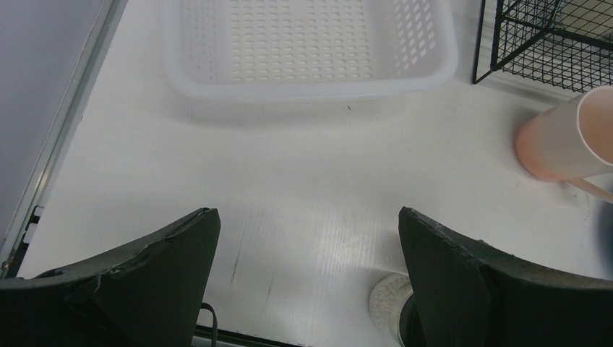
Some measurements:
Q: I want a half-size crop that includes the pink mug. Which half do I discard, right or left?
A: Left.
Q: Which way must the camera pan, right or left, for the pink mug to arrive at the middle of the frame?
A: Right.
